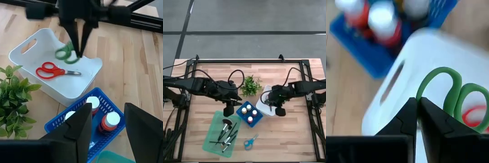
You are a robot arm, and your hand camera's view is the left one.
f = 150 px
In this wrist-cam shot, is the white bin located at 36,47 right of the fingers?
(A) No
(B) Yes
(A) No
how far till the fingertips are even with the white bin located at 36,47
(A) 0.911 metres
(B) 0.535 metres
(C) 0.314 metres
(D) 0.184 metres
(C) 0.314 metres
